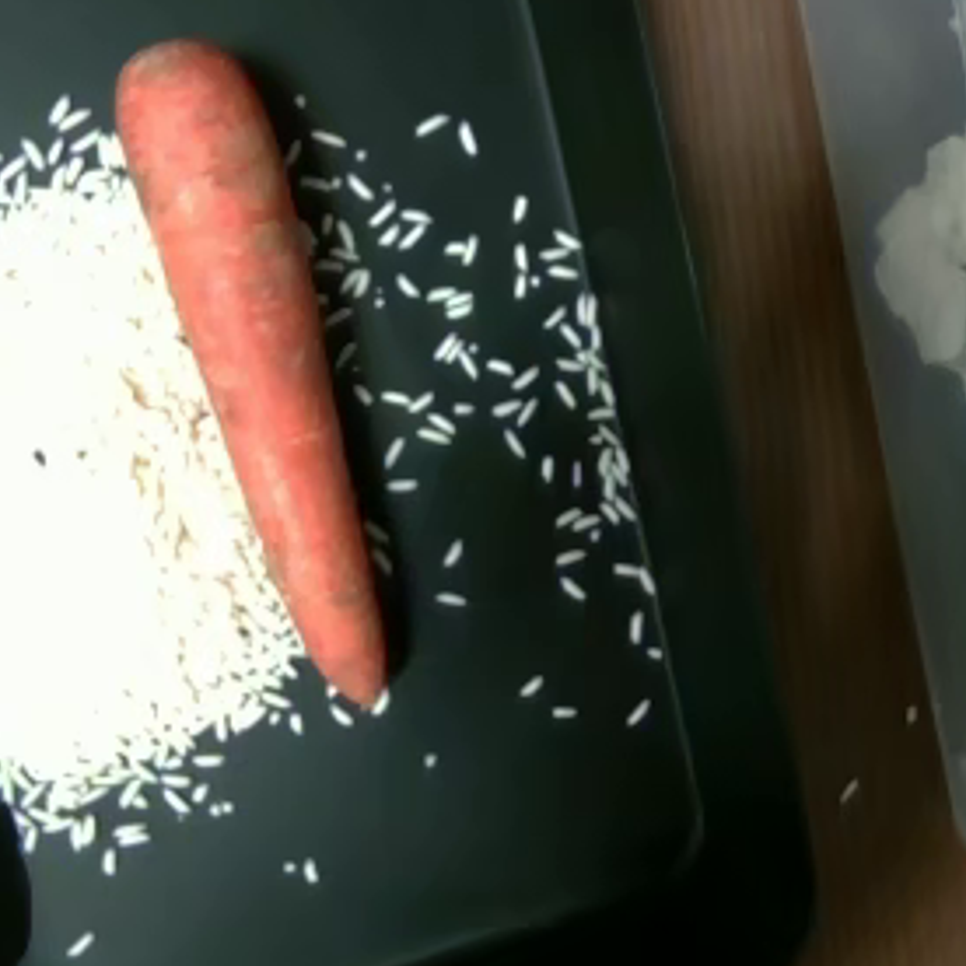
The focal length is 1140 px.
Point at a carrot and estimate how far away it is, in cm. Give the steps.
Position in the image: (190, 117)
Edges: (165, 44), (381, 691)
Size in the image = sqrt((381 - 165)^2 + (691 - 44)^2) = 682 px
True size ≈ 13.6 cm
Depth = focal length * true size / size in the image = 1140 * 13.6 / 682 = 22.7 cm
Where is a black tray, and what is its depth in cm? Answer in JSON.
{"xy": [554, 908], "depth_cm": 26.7}
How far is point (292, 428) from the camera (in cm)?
22.3
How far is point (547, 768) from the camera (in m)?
0.264
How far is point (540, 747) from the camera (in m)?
0.263
